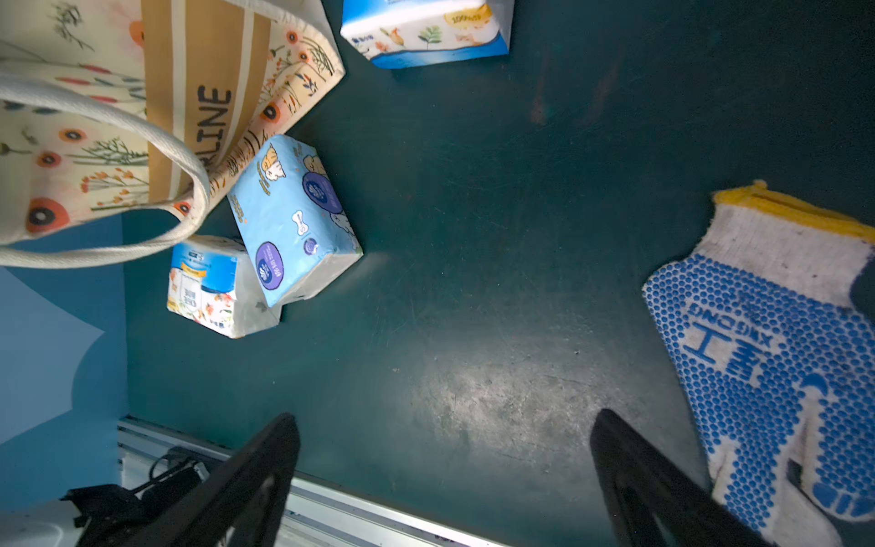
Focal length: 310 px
To place the canvas bag @ (x=147, y=92) at the pale blue pack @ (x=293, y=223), the robot would have to move it horizontally to the right in the image.
Left/right direction to push the pale blue pack to the glove: right.
The vertical direction in the image that takes the gripper away from the canvas bag @ (x=147, y=92) is down.
Relative to the glove, the pale blue pack in camera depth is farther.
The way the pale blue pack must go, vertically in the frame, to land at the glove is down.
